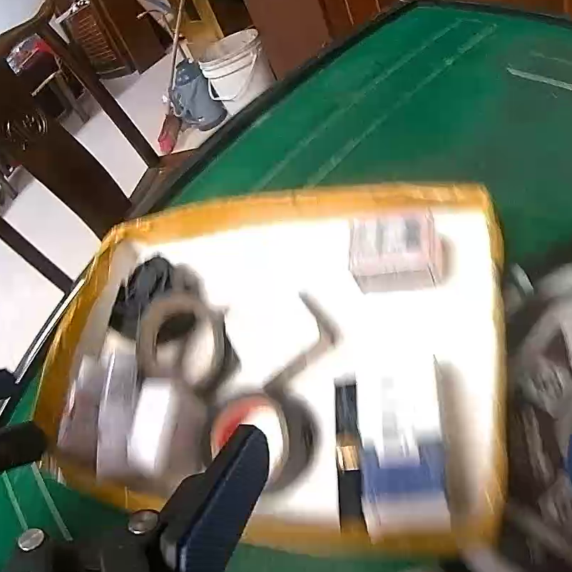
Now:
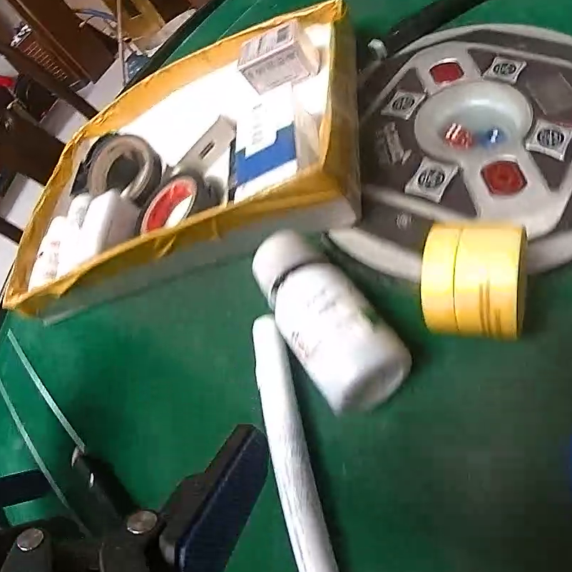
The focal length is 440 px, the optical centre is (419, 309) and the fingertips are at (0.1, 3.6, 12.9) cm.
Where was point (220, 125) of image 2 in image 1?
[315, 334]
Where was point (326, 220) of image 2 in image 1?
[461, 544]
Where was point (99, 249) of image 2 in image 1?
[160, 466]
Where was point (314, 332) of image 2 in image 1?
out of view
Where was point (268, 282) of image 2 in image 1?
out of view
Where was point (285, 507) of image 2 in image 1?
out of view
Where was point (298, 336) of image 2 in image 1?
out of view
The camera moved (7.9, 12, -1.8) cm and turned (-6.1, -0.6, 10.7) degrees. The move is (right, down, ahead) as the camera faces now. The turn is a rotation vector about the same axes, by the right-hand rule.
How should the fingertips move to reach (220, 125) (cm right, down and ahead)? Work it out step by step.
Match in image 1: (315, 334)
Lens distortion: too large to triangulate
Depth: about 25.1 cm
Right of the camera: about -13.2 cm
Down from the camera: about -12.1 cm
Offset = (right, down, depth) - fingertips = (-13.2, -12.1, 25.1) - (0.1, 3.6, 12.9) = (-13.3, -15.7, 12.2) cm
Would closing now pinch that exact spot? no
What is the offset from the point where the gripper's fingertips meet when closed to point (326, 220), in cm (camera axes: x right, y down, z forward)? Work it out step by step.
Match in image 1: (461, 544)
Lens distortion: too large to triangulate
Depth: about 19.9 cm
Right of the camera = (x - centre x) * depth / focal length = (326 - 419) * 19.9 / 440 = -4.2 cm
Down from the camera = (y - centre y) * depth / focal length = (220 - 309) * 19.9 / 440 = -4.0 cm
Offset = (right, down, depth) - fingertips = (-4.2, -4.0, 19.9) - (0.1, 3.6, 12.9) = (-4.3, -7.6, 7.0) cm
Would closing now pinch that exact spot? no
